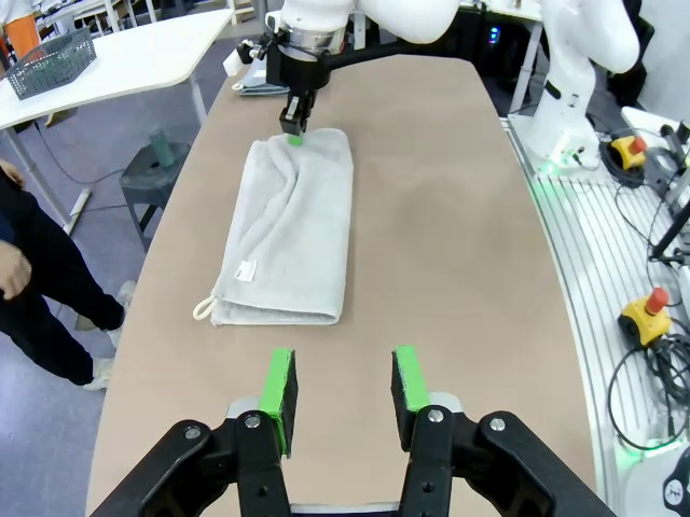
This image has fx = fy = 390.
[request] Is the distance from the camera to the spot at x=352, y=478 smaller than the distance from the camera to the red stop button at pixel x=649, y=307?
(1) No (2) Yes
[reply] (2) Yes
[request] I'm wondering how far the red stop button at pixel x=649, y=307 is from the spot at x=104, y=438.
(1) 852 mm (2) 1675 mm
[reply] (1) 852 mm
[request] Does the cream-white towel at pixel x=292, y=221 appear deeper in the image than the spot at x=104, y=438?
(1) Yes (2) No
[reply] (1) Yes
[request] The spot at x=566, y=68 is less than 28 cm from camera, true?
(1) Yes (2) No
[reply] (2) No
